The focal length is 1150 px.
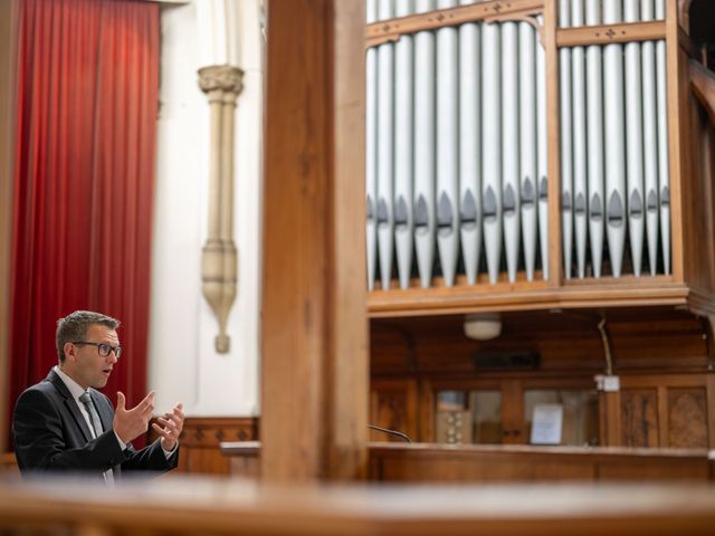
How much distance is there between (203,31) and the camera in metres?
7.27

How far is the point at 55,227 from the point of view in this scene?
6965mm

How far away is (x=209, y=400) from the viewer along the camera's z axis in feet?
23.0

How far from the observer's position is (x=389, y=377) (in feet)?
23.6

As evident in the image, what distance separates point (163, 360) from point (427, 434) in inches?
67.7

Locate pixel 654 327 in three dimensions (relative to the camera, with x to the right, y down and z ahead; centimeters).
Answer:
(167, 34, 648)

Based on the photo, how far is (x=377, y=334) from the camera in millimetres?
7094

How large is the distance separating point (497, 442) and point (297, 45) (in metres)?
4.47

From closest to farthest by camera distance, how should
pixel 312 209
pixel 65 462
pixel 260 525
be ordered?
pixel 260 525, pixel 312 209, pixel 65 462

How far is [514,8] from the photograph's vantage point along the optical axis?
645 centimetres

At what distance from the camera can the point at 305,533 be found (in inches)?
64.3

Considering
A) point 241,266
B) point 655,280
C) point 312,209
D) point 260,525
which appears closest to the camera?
point 260,525

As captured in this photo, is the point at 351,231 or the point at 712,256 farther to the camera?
the point at 712,256

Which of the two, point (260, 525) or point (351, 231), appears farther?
point (351, 231)

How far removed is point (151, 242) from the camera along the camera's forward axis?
7.28 metres

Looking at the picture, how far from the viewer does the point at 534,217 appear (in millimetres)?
6207

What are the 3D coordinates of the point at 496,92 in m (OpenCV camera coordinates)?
(0.78, -0.99, 6.46)

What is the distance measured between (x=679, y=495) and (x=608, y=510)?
0.57ft

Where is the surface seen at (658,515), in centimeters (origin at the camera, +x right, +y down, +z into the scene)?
(43, 35, 163)

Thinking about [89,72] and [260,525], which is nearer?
[260,525]

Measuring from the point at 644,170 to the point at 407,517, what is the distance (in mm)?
4813

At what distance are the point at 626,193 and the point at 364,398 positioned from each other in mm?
3601

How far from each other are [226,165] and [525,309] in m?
2.21
